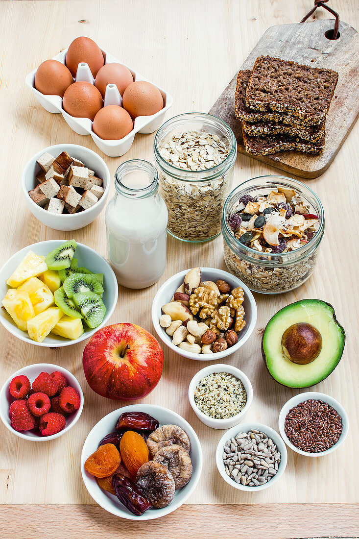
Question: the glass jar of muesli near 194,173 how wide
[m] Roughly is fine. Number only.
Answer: 0.08

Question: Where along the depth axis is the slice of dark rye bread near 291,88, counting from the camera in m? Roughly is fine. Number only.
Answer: 0.90

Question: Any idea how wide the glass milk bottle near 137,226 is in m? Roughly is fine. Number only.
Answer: 0.06

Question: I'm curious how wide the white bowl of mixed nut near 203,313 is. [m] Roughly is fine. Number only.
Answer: 0.11

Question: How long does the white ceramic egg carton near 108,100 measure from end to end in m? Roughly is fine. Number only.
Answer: 0.17

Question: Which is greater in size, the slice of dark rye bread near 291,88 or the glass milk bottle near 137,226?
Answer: glass milk bottle

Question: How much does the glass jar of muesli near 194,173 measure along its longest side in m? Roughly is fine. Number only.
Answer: 0.14

